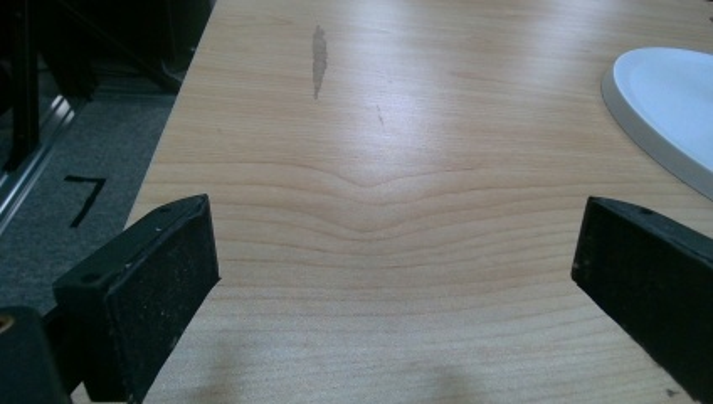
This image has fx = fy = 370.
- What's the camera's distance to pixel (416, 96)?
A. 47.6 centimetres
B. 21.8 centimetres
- B
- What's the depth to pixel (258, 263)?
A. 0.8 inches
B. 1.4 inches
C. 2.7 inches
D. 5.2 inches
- D
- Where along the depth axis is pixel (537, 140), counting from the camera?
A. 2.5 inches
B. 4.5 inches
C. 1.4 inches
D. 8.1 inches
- D
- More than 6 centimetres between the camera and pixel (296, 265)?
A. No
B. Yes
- B
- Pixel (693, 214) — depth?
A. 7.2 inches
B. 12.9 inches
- A
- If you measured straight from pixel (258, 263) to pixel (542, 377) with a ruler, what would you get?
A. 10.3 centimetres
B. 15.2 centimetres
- A
